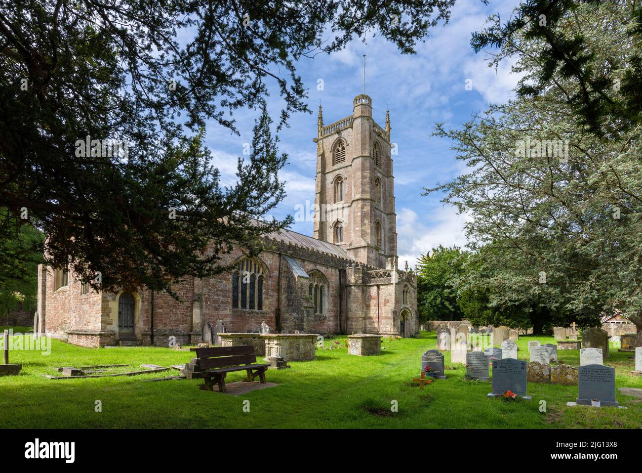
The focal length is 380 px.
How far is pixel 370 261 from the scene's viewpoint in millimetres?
37094

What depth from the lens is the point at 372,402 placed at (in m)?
7.07

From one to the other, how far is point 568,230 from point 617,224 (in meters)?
1.41

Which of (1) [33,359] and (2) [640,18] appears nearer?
(2) [640,18]

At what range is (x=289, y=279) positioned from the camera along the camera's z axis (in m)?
24.3

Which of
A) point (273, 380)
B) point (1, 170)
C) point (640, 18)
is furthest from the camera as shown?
point (273, 380)

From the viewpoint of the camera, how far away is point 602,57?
10.3 metres

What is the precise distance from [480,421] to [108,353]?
12067 mm

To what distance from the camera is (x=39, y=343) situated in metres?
15.1

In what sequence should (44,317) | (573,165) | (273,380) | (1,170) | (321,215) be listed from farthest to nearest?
(321,215) → (44,317) → (573,165) → (273,380) → (1,170)

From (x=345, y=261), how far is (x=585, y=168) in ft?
70.8

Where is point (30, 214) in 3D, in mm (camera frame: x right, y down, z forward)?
(-4814, -368, 6352)

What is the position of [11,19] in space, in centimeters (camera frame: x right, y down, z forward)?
(-466, -327, 577)

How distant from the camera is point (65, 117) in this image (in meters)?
5.63

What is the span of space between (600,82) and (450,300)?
44.9m

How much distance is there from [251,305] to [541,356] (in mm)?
15427

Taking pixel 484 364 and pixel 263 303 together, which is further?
pixel 263 303

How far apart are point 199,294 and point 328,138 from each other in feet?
96.2

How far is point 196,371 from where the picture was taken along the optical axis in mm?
8930

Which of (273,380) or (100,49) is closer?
(100,49)

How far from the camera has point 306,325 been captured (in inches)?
926

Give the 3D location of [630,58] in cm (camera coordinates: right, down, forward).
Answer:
(361, -208, 446)

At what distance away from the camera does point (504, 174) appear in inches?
547
